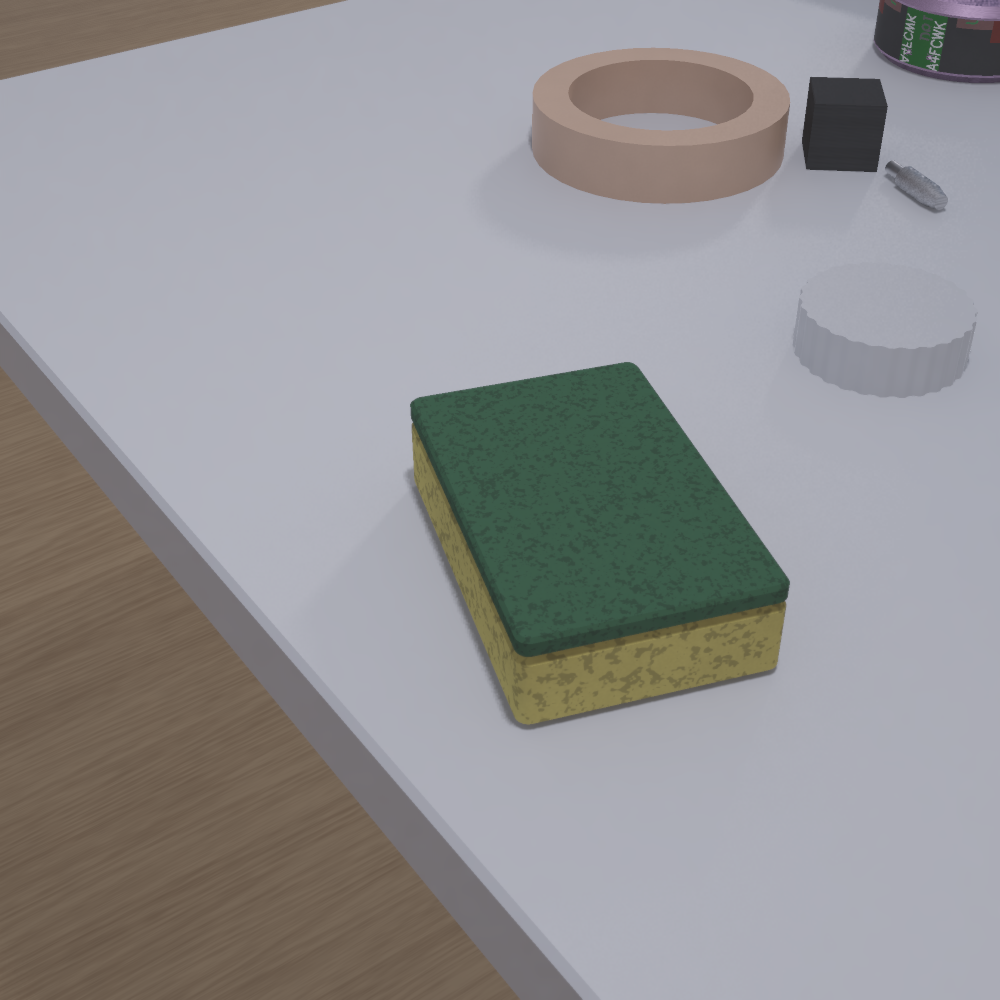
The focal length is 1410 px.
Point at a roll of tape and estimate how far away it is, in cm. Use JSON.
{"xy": [659, 154], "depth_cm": 54.1}
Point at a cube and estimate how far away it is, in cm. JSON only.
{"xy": [844, 124], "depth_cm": 56.3}
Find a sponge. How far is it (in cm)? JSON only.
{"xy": [593, 542], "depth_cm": 34.2}
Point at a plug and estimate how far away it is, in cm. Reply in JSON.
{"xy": [917, 185], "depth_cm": 54.8}
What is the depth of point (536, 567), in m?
0.34
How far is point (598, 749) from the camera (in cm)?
32.7
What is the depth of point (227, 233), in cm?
53.6
